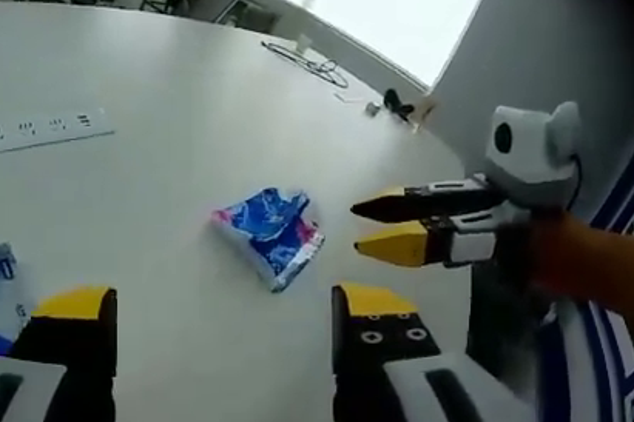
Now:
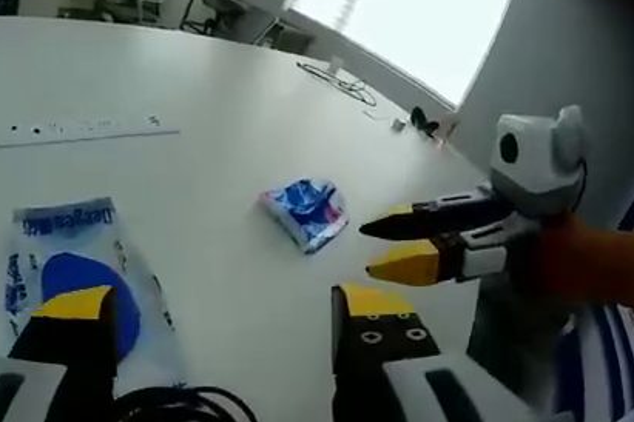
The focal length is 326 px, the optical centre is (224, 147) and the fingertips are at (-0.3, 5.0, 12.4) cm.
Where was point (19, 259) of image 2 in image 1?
out of view
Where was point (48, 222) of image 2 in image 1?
out of view
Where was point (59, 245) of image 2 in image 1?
out of view
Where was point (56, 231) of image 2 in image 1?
out of view
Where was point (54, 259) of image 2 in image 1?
out of view
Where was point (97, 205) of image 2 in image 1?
out of view
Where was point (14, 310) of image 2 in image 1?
out of view
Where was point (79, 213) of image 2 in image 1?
out of view
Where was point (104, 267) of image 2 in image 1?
[2, 340]
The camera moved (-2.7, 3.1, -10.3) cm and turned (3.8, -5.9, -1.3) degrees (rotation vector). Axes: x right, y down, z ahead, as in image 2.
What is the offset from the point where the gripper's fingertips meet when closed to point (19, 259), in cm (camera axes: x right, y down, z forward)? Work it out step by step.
In image 1: out of view, so can't triangulate
Estimated depth ≈ 22.4 cm
Right of the camera ≈ -17.4 cm
Down from the camera ≈ 9.5 cm
From the fingertips = (right, down, depth) - fingertips = (-17.4, 9.5, 22.4) - (-0.3, 5.0, 12.4) = (-17.1, 4.5, 10.0) cm
If I closed now, would that point be between the fingertips? no
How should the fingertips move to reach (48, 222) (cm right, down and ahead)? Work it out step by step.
In image 1: out of view, so can't triangulate
Estimated depth ≈ 26.3 cm
Right of the camera ≈ -16.2 cm
Down from the camera ≈ 7.0 cm
From the fingertips = (right, down, depth) - fingertips = (-16.2, 7.0, 26.3) - (-0.3, 5.0, 12.4) = (-15.9, 2.0, 13.9) cm
If I closed now, would that point be between the fingertips? no
